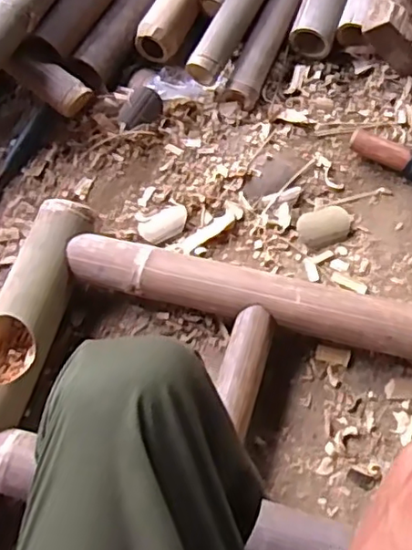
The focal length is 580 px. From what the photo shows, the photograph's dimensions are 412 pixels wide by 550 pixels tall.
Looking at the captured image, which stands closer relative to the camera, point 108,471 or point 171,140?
point 108,471

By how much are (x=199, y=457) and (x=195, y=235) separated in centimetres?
40.6

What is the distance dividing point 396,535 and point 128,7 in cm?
82.2

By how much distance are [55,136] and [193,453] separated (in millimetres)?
560

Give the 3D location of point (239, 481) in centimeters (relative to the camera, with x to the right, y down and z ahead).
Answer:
(2.6, 14.0, 45.4)

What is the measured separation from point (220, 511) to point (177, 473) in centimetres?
4.0

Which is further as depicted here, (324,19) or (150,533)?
(324,19)

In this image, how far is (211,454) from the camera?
437mm

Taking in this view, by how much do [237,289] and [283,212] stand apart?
0.462ft

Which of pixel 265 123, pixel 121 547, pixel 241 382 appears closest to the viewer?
pixel 121 547

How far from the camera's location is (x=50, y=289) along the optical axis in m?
0.72

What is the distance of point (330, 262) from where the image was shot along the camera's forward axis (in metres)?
0.76

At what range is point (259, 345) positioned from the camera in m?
0.68

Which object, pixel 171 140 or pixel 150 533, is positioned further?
pixel 171 140

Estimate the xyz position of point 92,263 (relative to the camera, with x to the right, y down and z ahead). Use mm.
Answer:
(-132, -20, 728)

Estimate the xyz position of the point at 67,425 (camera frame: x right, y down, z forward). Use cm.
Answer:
(-8.7, 9.2, 42.3)

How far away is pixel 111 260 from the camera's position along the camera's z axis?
72.0 centimetres

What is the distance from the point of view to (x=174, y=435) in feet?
1.37

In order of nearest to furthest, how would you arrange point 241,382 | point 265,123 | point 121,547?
point 121,547 → point 241,382 → point 265,123

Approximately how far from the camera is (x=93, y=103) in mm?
833

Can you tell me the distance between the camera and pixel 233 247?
0.78m

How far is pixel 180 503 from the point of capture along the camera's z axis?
1.353ft

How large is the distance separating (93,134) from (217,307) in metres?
0.32
